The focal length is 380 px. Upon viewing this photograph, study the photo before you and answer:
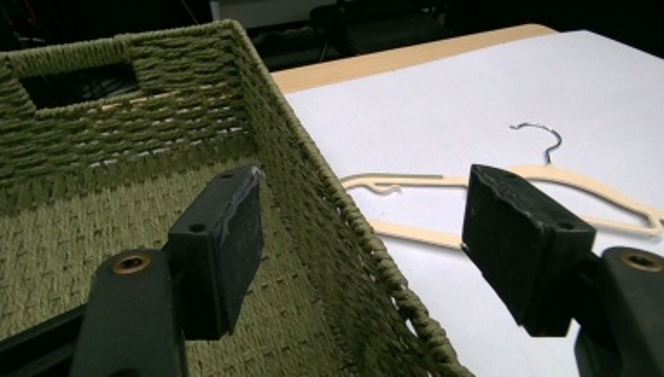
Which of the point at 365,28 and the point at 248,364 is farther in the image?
the point at 365,28

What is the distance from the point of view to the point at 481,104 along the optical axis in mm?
457

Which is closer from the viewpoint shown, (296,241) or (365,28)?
(296,241)

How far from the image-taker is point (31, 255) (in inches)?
11.28

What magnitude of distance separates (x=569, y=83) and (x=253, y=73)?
43.8 centimetres

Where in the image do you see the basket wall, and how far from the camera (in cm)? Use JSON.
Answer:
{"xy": [338, 220], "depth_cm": 17.9}

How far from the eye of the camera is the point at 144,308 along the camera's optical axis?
6.1 centimetres

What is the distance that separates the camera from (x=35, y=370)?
0.201 feet

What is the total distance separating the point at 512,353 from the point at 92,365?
9.77 inches

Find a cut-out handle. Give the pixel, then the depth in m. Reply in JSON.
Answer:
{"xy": [73, 82], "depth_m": 1.564}

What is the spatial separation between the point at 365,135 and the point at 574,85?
31.5cm

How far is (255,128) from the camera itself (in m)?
0.353

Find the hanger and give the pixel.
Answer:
(424, 237)

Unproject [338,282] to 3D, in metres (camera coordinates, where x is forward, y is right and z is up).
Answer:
(0.206, 0.003, -0.052)

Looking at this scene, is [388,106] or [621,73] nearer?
[388,106]

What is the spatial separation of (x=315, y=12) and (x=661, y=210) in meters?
1.258

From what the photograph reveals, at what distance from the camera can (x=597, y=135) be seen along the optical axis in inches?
16.17

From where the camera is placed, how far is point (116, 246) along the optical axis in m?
0.291

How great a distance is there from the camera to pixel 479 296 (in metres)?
0.263

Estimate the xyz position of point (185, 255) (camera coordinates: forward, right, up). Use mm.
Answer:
(75, -29, -13)
